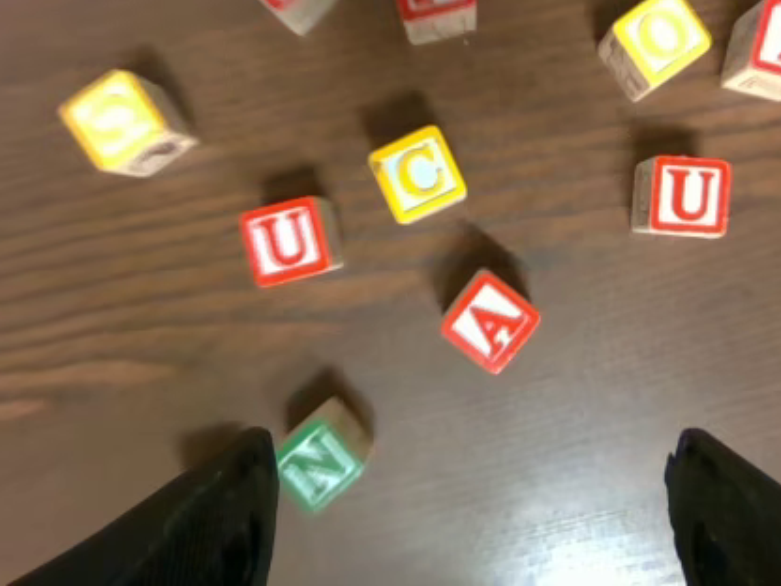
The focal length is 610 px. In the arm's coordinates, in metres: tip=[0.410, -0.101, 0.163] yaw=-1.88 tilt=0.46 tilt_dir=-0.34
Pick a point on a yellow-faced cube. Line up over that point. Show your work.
Yellow-faced cube: at (415, 169)
Where the gripper would land: (458, 335)
Error right in the picture ≈ -0.018 m
Error up in the picture ≈ 0.065 m
Picture right, in the arm's axes = (cos(yaw), sin(yaw)) = (cos(-1.88), sin(-1.88)) = (-0.304, -0.953)
Picture up, in the arm's axes = (-sin(yaw), cos(yaw)) = (0.953, -0.304)
Move = error right × picture right + error up × picture up = -0.018 × (-0.304, -0.953) + 0.065 × (0.953, -0.304) = (0.067, -0.003) m
Target = tip + move = (0.410, -0.101) + (0.067, -0.003) = (0.477, -0.104) m
Distance to move = √(0.067² + (-0.003)²) = 0.067 m
Lined up to begin with (within 0.02 m)? 0.067 ≥ 0.02, so no
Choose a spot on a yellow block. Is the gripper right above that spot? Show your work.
Yellow block: at (661, 32)
Where the gripper would land: (458, 335)
Error right in the picture ≈ 0.077 m
Error up in the picture ≈ 0.119 m
Picture right, in the arm's axes = (cos(yaw), sin(yaw)) = (cos(-1.88), sin(-1.88)) = (-0.304, -0.953)
Picture up, in the arm's axes = (-sin(yaw), cos(yaw)) = (0.953, -0.304)
Move = error right × picture right + error up × picture up = 0.077 × (-0.304, -0.953) + 0.119 × (0.953, -0.304) = (0.090, -0.110) m
Target = tip + move = (0.410, -0.101) + (0.090, -0.110) = (0.500, -0.211) m
Distance to move = √(0.090² + (-0.110)²) = 0.142 m
Lined up (within 0.02 m)? 0.142 ≥ 0.02, so no
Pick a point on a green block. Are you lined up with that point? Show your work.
Green block: at (320, 464)
Where the gripper would land: (458, 335)
Error right in the picture ≈ -0.053 m
Error up in the picture ≈ -0.053 m
Picture right, in the arm's axes = (cos(yaw), sin(yaw)) = (cos(-1.88), sin(-1.88)) = (-0.304, -0.953)
Picture up, in the arm's axes = (-sin(yaw), cos(yaw)) = (0.953, -0.304)
Move = error right × picture right + error up × picture up = -0.053 × (-0.304, -0.953) + (-0.053) × (0.953, -0.304) = (-0.034, 0.067) m
Target = tip + move = (0.410, -0.101) + (-0.034, 0.067) = (0.376, -0.034) m
Distance to move = √((-0.034)² + 0.067²) = 0.075 m
Lined up (within 0.02 m)? 0.075 ≥ 0.02, so no
